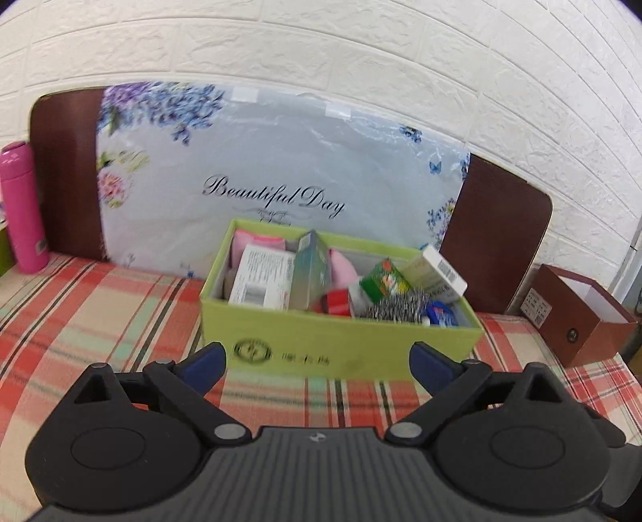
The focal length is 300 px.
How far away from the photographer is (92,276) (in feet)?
1.09

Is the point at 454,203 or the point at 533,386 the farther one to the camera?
the point at 454,203

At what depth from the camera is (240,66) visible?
28.5 cm

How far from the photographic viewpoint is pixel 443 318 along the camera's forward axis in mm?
298

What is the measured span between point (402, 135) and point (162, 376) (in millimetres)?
348

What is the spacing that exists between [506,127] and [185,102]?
1.435 feet

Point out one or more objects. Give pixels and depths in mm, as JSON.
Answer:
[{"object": "packed green box", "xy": [341, 345], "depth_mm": 264}, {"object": "plaid sheet", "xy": [100, 321], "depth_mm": 276}, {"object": "white brick wall", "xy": [361, 48], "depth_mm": 283}]

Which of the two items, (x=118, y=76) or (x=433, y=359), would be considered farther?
(x=118, y=76)

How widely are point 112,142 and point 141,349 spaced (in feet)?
0.83

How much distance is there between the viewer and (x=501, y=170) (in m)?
0.35

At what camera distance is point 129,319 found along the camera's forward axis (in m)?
0.29

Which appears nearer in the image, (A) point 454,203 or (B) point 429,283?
(B) point 429,283

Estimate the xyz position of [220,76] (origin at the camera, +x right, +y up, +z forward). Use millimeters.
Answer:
(-115, 233, 288)

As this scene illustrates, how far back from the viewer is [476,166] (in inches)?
13.74

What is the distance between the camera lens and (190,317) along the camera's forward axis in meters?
0.33

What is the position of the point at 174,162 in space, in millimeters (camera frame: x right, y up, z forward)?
(-171, 132, 312)

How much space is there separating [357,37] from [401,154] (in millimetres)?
161

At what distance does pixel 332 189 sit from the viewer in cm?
35.2
